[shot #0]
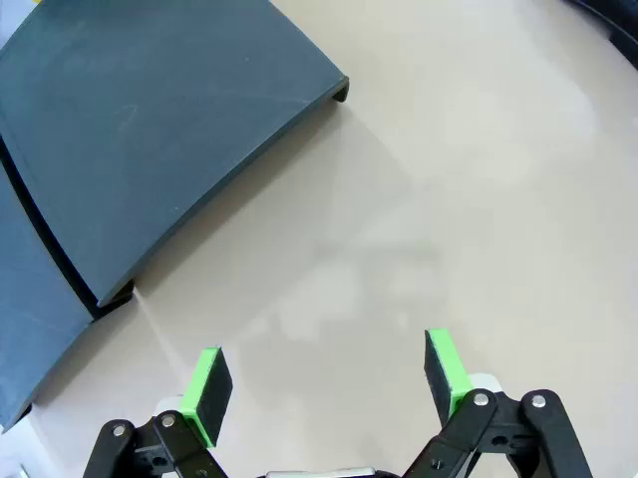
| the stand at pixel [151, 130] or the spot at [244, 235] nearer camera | the stand at pixel [151, 130] |
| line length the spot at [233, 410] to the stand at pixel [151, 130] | 8 inches |
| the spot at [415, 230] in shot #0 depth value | 9 inches |
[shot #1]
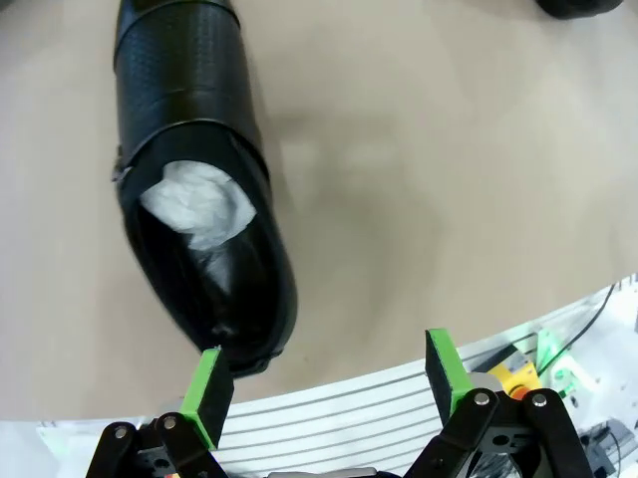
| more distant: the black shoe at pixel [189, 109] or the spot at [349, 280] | the spot at [349, 280] |
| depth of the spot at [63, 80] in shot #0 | 8 inches |
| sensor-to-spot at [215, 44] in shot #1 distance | 6 inches |
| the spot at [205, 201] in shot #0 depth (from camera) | 8 inches |
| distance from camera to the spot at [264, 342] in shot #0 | 10 inches |
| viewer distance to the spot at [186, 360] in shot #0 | 10 inches |
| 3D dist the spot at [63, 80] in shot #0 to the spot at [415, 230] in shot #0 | 11 inches |
